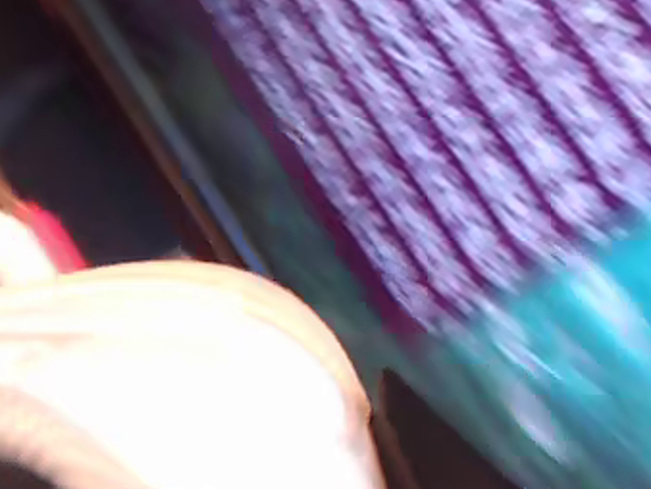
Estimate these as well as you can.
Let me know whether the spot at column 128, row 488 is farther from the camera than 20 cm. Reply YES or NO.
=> NO
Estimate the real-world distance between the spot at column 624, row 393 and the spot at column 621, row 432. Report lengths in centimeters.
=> 1.2
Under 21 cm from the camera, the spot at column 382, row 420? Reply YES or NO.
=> YES
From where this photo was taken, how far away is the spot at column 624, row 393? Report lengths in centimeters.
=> 23.5
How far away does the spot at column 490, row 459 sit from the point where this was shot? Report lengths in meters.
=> 0.269
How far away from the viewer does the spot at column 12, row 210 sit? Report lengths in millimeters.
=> 283
